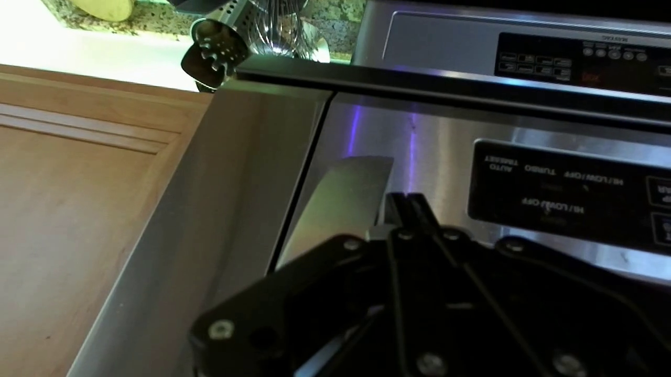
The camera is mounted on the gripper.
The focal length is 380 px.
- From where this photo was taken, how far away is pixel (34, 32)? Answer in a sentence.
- Along the camera's viewing axis, pixel (34, 32) is 37.7 in out.
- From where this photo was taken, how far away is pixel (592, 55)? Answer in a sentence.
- Along the camera's viewing axis, pixel (592, 55) is 22.0 in out.
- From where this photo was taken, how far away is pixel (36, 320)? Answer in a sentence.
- Along the camera's viewing axis, pixel (36, 320) is 10.8 in out.
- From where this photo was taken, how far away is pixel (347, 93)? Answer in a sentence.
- Along the camera's viewing axis, pixel (347, 93) is 9.7 in out.
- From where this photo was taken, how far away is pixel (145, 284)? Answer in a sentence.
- Along the camera's viewing axis, pixel (145, 284) is 7.3 in out.
